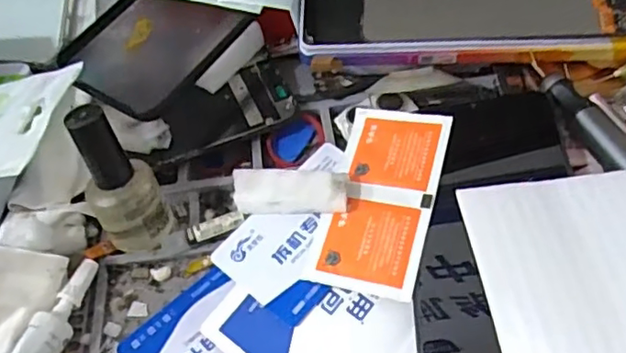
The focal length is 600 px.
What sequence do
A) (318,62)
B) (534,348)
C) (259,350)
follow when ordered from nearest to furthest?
(534,348) < (259,350) < (318,62)

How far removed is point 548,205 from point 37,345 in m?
0.224

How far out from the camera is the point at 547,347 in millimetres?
220

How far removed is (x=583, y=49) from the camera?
0.322 meters

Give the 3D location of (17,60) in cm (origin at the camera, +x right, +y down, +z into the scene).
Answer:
(-16.6, -6.5, 33.8)

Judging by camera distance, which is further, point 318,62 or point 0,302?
point 318,62

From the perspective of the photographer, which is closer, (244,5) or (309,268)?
(309,268)

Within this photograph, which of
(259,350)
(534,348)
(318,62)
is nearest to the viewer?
(534,348)

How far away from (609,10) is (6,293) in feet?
1.072

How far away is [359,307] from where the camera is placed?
0.268 m

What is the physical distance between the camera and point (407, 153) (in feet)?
0.983

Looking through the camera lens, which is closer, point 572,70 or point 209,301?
point 209,301

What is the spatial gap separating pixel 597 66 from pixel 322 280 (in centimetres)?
19.3

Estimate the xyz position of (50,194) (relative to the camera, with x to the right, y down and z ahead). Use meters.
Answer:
(-0.132, 0.009, 0.304)

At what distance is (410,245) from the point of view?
270 mm

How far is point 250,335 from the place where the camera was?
0.866 feet

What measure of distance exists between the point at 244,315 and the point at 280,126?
11.5cm

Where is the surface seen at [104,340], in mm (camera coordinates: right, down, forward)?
(-95, 75, 275)

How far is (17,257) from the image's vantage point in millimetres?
276

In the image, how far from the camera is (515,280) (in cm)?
23.5

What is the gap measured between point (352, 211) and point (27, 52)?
208 mm

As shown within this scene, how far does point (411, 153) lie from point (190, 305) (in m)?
0.129

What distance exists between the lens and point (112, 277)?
0.296 meters
